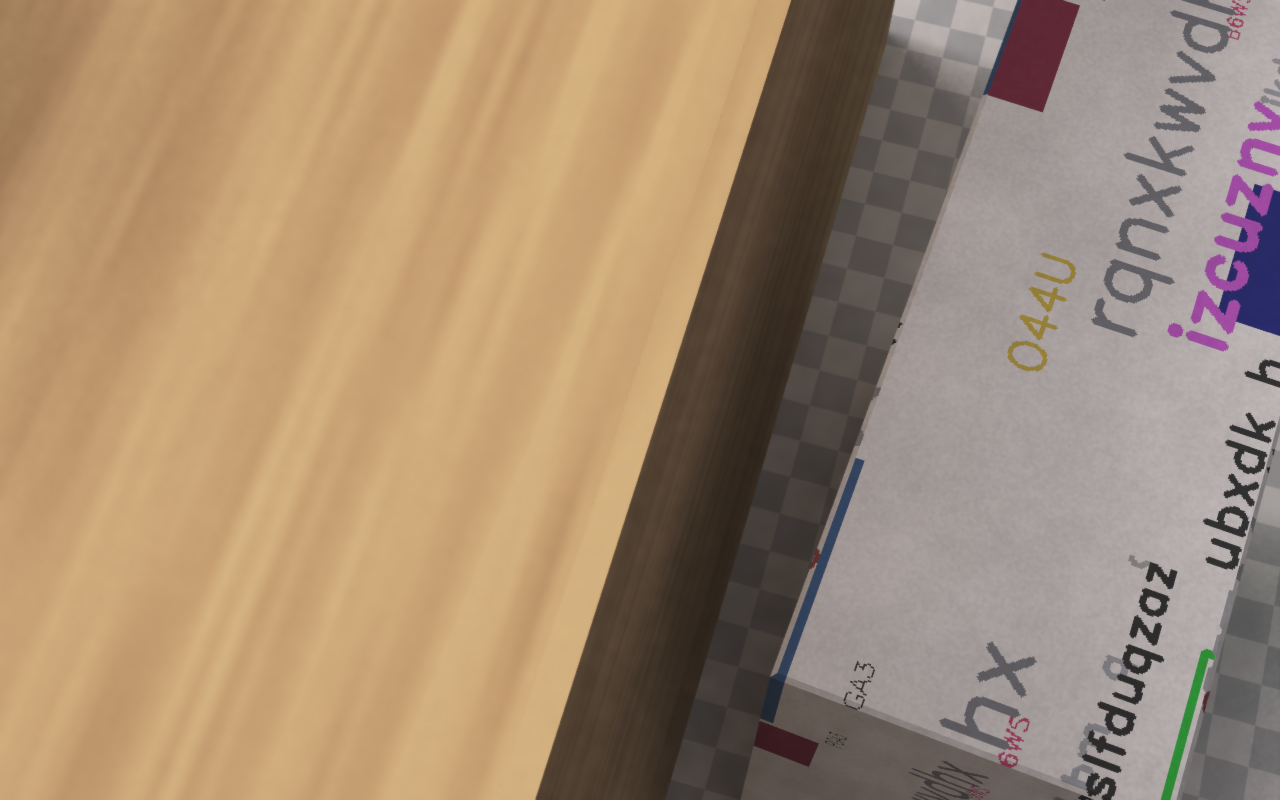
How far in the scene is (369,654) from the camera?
185 mm

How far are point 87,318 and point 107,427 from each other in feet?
0.05

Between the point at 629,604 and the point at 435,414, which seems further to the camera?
the point at 629,604

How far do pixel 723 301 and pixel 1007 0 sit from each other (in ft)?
1.14

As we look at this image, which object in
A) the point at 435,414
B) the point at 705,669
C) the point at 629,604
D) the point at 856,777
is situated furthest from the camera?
the point at 705,669

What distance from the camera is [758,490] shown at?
485 millimetres

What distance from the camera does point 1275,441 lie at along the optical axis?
10.19 inches

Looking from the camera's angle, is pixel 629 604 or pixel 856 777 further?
pixel 856 777

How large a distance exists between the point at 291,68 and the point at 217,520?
6.0 centimetres

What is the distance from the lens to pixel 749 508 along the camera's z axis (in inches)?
18.85

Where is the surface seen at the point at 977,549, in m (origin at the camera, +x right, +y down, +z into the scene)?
(0.051, 0.022, 0.253)

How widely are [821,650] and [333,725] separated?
0.290 feet

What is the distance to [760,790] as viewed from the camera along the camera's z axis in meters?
0.34

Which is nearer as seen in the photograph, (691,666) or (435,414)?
(435,414)

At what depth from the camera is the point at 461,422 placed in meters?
0.20

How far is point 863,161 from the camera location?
1.721ft

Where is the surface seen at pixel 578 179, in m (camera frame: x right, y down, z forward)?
(-0.008, -0.027, 0.207)

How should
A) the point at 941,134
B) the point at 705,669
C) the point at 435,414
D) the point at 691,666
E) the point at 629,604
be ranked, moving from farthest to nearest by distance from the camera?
1. the point at 941,134
2. the point at 705,669
3. the point at 691,666
4. the point at 629,604
5. the point at 435,414

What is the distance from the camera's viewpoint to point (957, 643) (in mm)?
247

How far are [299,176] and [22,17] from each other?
44 millimetres

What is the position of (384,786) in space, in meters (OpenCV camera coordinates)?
(-0.027, 0.041, 0.180)

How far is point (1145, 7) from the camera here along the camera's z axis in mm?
288

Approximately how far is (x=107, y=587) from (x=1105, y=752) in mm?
140
